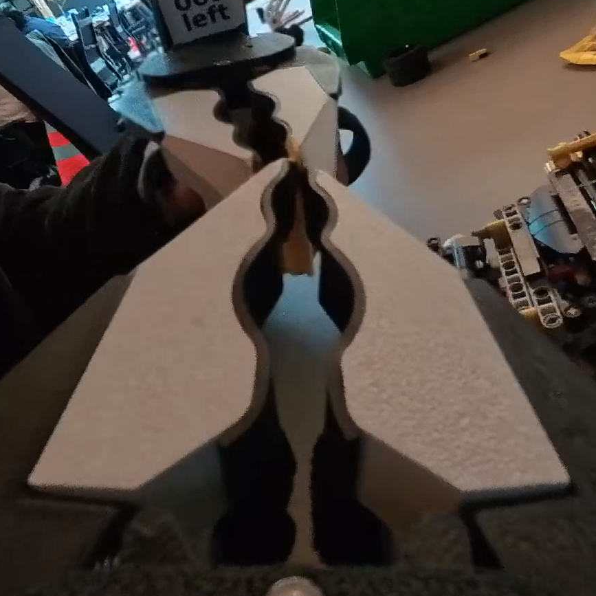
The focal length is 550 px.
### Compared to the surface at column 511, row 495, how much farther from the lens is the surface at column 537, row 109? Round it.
31 centimetres.

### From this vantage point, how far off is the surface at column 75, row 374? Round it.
8 centimetres.

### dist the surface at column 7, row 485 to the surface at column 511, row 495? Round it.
6 centimetres.

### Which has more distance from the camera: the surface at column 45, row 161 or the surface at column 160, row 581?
The surface at column 45, row 161.

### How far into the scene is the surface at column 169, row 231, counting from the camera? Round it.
33 centimetres.

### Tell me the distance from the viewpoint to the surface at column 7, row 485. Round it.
7 centimetres.

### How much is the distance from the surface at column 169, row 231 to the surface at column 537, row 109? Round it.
27 centimetres.

